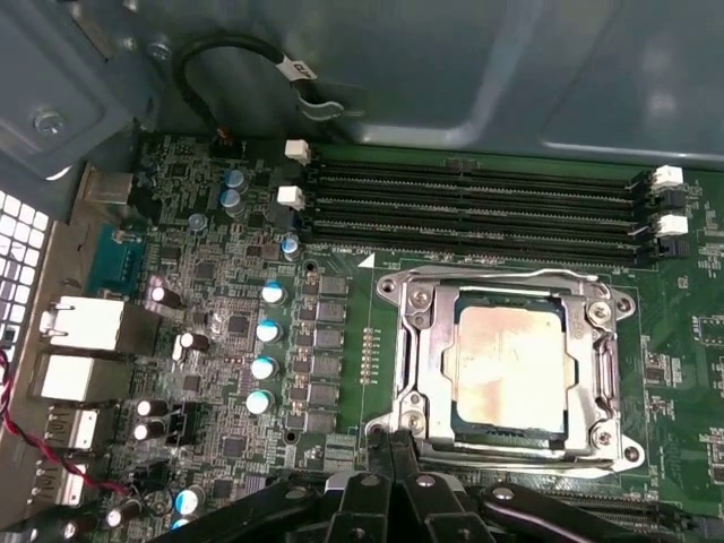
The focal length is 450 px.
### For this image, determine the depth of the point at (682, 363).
About 6.8 inches.

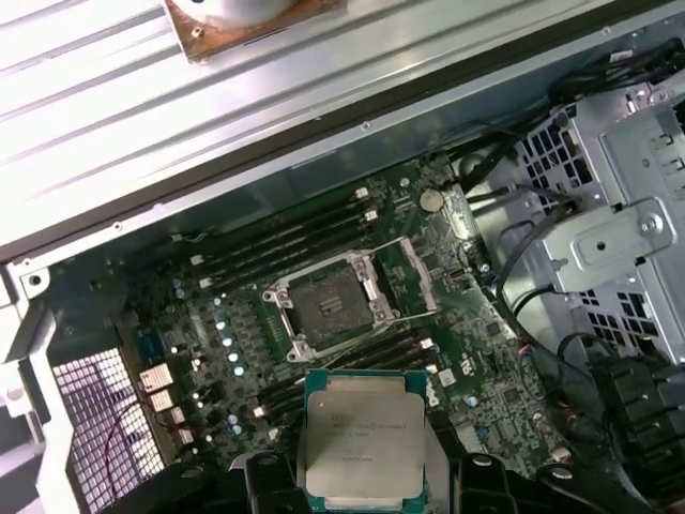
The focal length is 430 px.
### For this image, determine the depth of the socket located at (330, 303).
About 14.3 inches.

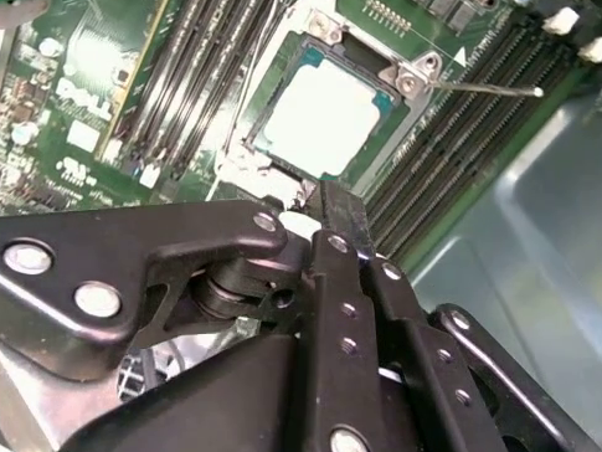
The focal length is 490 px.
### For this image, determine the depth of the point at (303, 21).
About 8.4 inches.

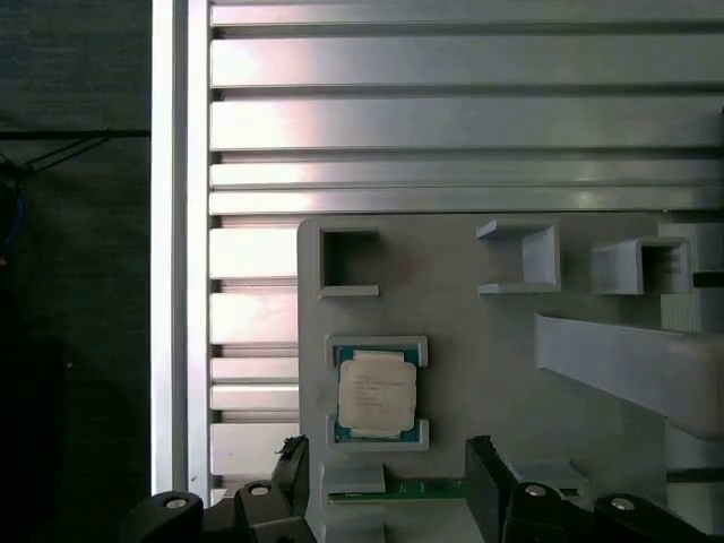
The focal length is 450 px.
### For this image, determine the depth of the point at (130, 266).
About 43.8 inches.

